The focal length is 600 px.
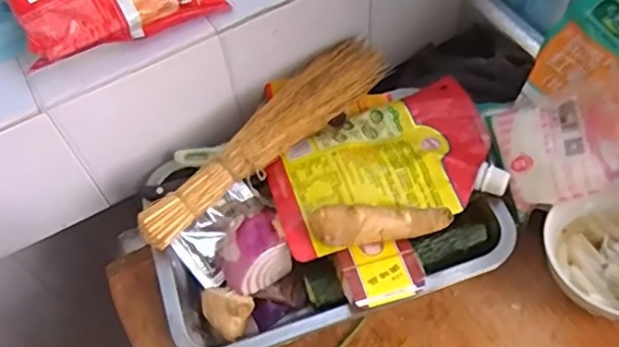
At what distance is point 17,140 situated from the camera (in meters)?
0.474

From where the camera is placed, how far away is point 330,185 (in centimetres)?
51.6

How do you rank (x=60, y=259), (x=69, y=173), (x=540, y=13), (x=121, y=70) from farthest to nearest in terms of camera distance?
(x=60, y=259)
(x=540, y=13)
(x=69, y=173)
(x=121, y=70)

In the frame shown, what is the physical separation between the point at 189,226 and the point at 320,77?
0.582ft

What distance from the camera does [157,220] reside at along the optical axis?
503 millimetres

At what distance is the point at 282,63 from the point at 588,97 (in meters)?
0.269

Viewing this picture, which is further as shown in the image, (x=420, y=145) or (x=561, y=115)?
(x=420, y=145)

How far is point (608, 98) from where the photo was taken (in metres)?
0.486

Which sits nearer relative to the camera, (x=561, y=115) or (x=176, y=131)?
(x=561, y=115)

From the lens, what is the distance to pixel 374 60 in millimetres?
551

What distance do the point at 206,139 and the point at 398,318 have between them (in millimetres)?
248

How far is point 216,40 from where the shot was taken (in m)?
0.504

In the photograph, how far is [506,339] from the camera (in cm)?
50.4

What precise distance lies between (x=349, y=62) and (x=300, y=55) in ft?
0.171

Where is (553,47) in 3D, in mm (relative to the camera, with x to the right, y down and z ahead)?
(210, -109, 520)

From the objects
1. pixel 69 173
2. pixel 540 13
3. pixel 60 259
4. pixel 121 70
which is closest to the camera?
pixel 121 70

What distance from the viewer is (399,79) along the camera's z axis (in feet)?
2.105

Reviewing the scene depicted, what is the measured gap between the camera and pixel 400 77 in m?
0.644

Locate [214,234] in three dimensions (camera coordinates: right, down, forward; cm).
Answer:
(-8.6, 5.6, 54.6)

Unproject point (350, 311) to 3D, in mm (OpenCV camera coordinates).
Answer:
(33, 111, 486)

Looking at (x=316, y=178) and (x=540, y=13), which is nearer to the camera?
(x=316, y=178)

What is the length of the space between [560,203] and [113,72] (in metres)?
0.377

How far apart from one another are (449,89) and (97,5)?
1.045ft
